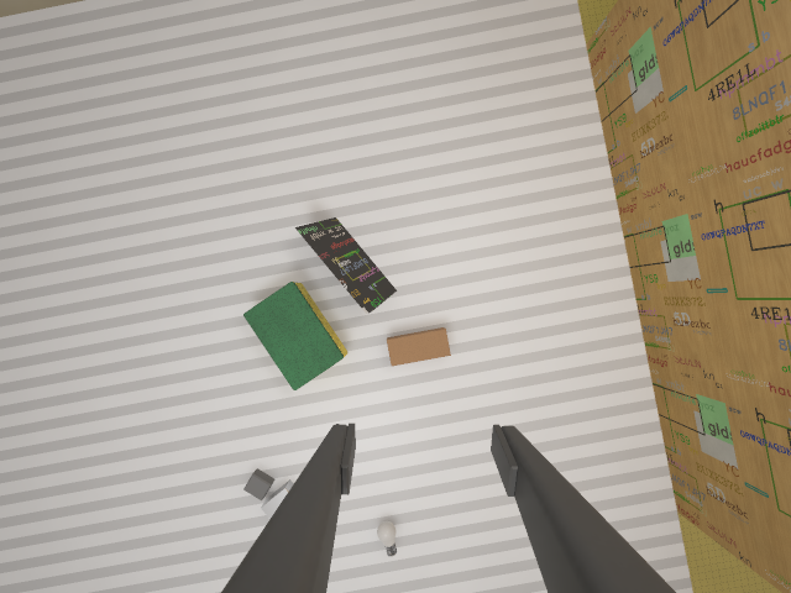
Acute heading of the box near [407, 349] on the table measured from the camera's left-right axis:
11 degrees
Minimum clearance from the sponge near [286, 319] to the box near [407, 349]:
2 inches
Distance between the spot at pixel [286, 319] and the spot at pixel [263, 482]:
8 inches
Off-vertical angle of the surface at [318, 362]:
90 degrees
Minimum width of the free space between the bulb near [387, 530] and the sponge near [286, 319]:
7 inches
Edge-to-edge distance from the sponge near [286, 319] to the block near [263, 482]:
4 inches
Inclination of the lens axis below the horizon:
89 degrees
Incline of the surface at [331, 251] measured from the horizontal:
60 degrees
